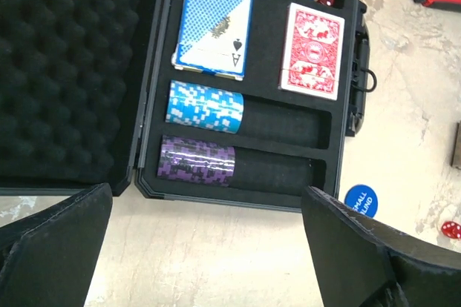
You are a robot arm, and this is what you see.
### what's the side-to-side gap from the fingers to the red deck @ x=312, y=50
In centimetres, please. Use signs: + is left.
-10.2

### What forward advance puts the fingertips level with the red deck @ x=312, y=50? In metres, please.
0.209

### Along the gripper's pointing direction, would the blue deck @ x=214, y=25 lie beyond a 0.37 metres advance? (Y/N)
N.

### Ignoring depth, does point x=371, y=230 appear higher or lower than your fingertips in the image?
Lower.

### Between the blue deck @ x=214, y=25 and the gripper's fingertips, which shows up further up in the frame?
The blue deck @ x=214, y=25.

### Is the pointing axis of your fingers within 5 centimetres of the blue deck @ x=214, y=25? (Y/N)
Y.

